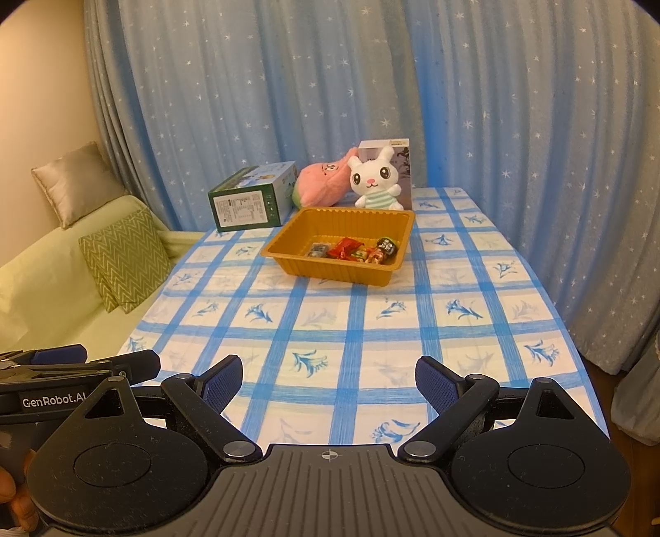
<question>Work out how much farther the orange tray located at x=288, y=258 lies from the camera than the surface at x=500, y=327 does. I need it in inches. Digits only.</question>
<answer>5.5</answer>
<question>Tell me the distance from the camera to the white rabbit plush located at x=375, y=180. I need it in inches. Digits only.</question>
<answer>28.1</answer>
<question>how far is it the white rabbit plush located at x=375, y=180 to the orange tray located at x=288, y=258
I need it in inches. Digits only.</question>
<answer>12.2</answer>
<question>Looking at this photo, is the green box located at x=251, y=203 farther from the camera than the surface at x=477, y=405?</question>
<answer>Yes.</answer>
<question>Please report how much more distance separates the camera from the surface at x=128, y=304 than from the surface at x=471, y=317. I need it in inches. Digits only.</question>
<answer>28.6</answer>
<question>Given the surface at x=109, y=348 and the surface at x=487, y=177, return the one farther from the camera.</question>
<answer>surface at x=109, y=348</answer>
<question>Along the viewing direction, how far away is the surface at x=103, y=269 in inches? Digits only.</question>
<answer>43.9</answer>
